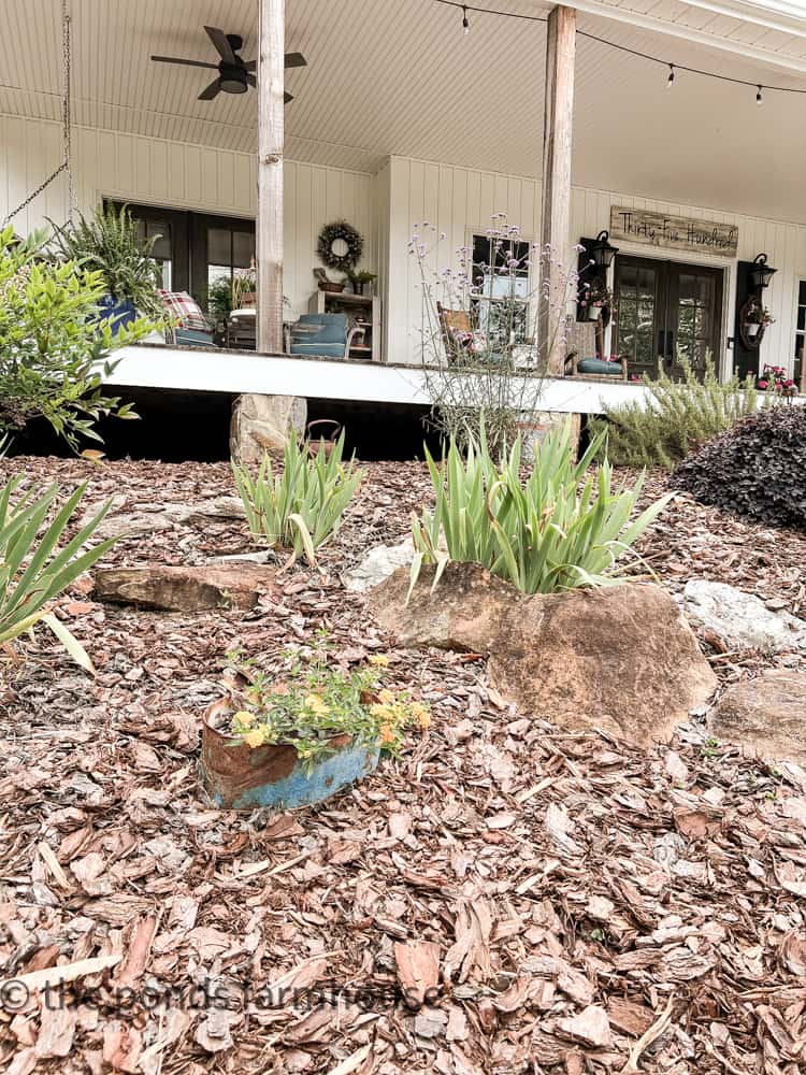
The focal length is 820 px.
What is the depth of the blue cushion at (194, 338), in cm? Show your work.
Edge pixels: (174, 337), (213, 339)
Physical size ≈ 32.3 cm
Size in pixels = √((213 − 174)² + (339 − 337)²) = 39 px
Distance from the camera = focal length × physical size ÷ size in pixels = 820 × 32.3 ÷ 39 = 679.1 cm
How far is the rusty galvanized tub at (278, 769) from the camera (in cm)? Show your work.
Edge pixels: (203, 730), (376, 766)
Physical size ≈ 37.4 cm
Size in pixels = √((376 − 203)² + (766 − 730)²) = 177 px
Distance from the camera = focal length × physical size ÷ size in pixels = 820 × 37.4 ÷ 177 = 173.3 cm
